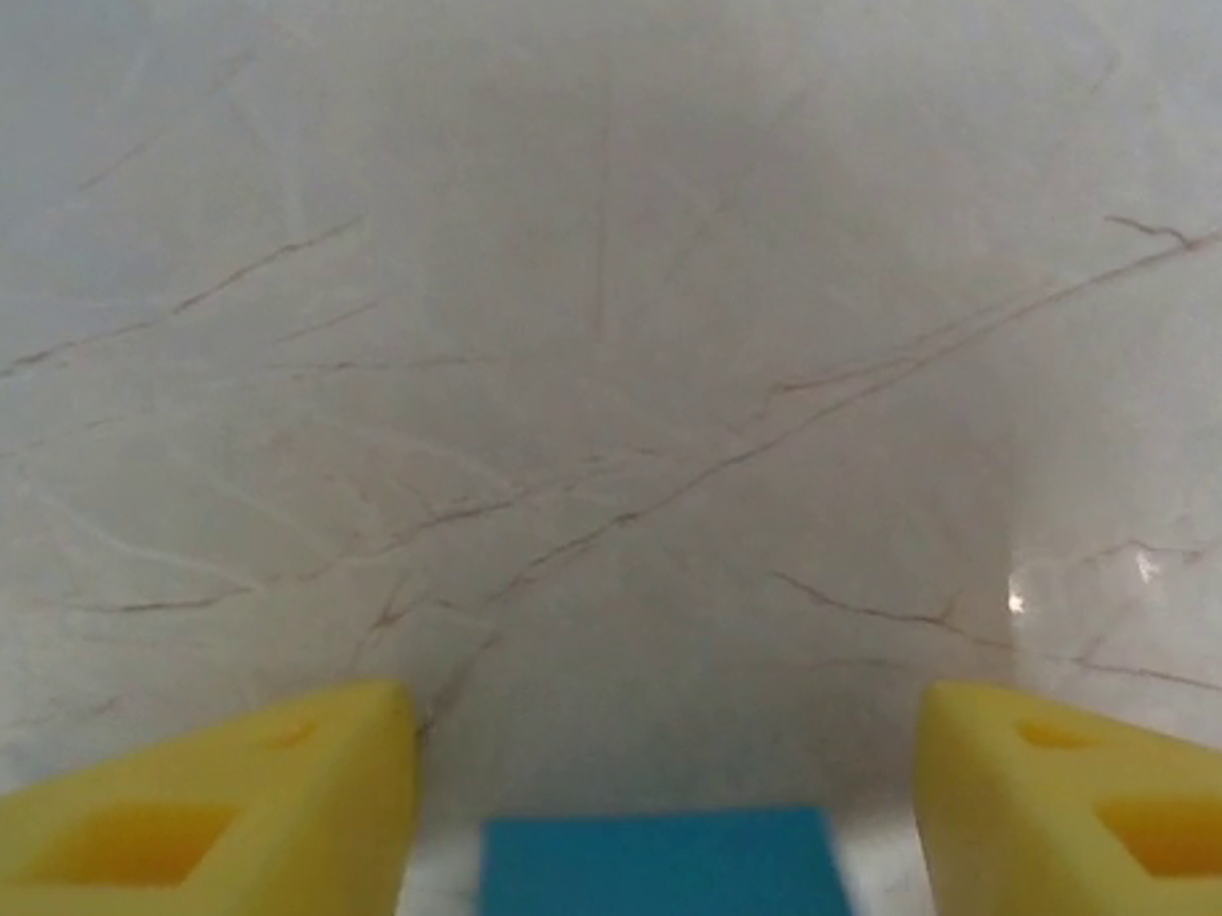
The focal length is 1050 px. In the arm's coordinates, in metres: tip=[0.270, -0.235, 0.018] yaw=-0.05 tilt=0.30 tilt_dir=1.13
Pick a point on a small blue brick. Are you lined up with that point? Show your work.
Small blue brick: pixel (672, 898)
Spot straight below the gripper: (661, 724)
Gap right in the picture ≈ -0.001 m
Gap up in the picture ≈ -0.009 m
Picture right, in the arm's axes = (cos(yaw), sin(yaw)) = (cos(-0.05), sin(-0.05)) = (0.999, -0.050)
Picture up, in the arm's axes = (-sin(yaw), cos(yaw)) = (0.050, 0.999)
Move = gap right × picture right + gap up × picture up = -0.001 × (0.999, -0.050) + (-0.009) × (0.050, 0.999) = (-0.001, -0.009) m
Goal = tip + move = (0.270, -0.235) + (-0.001, -0.009) = (0.269, -0.244) m
Distance to move = √((-0.001)² + (-0.009)²) = 0.009 m
Lined up (within 0.02 m)? 0.009 < 0.02, so yes
